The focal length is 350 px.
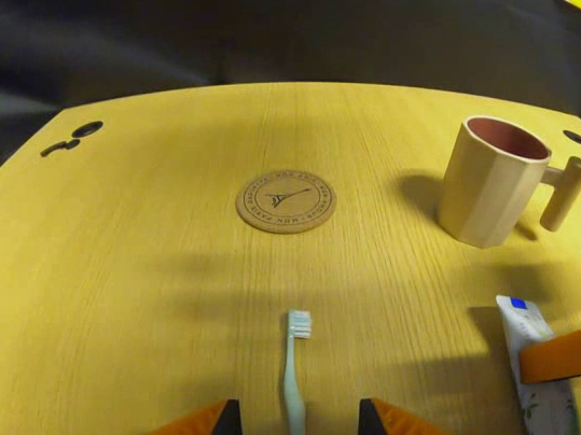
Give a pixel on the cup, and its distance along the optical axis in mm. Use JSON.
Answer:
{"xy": [489, 181], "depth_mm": 227}

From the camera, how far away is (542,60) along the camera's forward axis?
0.47 meters

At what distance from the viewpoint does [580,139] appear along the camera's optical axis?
0.50 m

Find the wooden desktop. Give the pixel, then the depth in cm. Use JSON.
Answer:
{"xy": [99, 289], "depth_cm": 24.5}

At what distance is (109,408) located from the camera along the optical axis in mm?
167

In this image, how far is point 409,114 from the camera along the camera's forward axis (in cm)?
51.1

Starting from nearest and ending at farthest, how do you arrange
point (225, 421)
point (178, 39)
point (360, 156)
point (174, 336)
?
1. point (225, 421)
2. point (174, 336)
3. point (360, 156)
4. point (178, 39)

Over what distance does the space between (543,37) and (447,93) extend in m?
0.25

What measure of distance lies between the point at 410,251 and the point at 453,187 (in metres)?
0.07

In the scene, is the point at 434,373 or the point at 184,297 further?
the point at 184,297

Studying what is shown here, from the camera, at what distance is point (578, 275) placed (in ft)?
0.84

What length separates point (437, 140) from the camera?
17.40 inches

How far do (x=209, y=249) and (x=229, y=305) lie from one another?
0.214 feet

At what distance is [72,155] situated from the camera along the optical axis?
421 mm

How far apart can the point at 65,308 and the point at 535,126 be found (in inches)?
30.05

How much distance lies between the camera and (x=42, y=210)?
12.81 inches

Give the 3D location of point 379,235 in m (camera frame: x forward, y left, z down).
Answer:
(0.296, -0.079, 0.017)

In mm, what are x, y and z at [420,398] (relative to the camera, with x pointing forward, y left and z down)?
(176, -82, 127)

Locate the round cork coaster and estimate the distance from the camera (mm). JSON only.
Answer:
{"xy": [285, 201], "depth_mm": 331}

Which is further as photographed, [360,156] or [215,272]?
[360,156]

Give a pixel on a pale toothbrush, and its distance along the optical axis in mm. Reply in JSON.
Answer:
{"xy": [295, 429], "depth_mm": 161}

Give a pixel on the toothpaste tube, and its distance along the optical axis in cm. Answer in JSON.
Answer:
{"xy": [547, 418], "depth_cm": 13.3}
